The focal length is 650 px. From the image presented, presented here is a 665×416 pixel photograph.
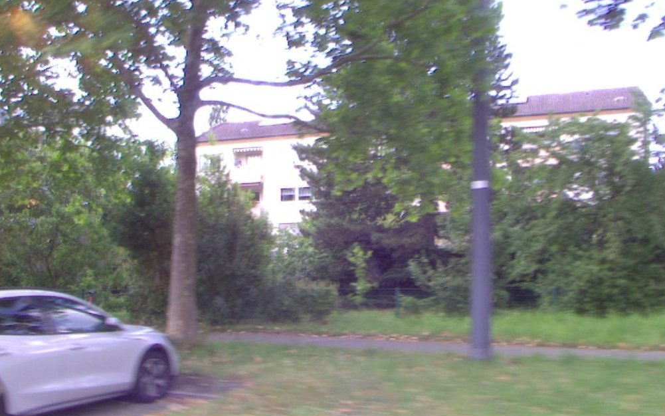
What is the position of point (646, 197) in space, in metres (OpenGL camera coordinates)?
(9.27, 0.27, -19.67)

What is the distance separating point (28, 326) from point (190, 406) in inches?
87.2

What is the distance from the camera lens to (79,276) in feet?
83.7

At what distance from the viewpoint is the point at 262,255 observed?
72.5 feet

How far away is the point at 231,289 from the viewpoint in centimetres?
1906

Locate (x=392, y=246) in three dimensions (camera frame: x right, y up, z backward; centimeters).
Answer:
(233, -146, -2569)

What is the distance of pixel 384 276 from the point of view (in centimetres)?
2928

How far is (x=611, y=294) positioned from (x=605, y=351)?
5896mm

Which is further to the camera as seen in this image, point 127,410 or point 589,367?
point 589,367

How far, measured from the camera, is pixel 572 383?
8387 mm

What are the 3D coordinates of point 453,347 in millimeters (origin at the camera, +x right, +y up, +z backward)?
(2764, -3050, -14709)

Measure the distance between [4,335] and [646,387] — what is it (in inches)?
300

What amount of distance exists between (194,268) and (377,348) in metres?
4.02

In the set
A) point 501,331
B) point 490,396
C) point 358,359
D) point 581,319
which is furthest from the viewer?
point 581,319

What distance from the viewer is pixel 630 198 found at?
1975 centimetres

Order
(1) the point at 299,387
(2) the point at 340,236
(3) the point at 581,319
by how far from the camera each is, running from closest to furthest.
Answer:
(1) the point at 299,387
(3) the point at 581,319
(2) the point at 340,236

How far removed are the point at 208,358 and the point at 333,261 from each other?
18666 millimetres

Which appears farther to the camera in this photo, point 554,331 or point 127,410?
point 554,331

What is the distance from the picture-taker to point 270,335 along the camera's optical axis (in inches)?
665

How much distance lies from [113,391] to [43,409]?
1.04 metres

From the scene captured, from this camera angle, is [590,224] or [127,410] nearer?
[127,410]

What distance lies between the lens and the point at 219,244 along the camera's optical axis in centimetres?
1917

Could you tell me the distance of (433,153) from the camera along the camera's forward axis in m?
13.0
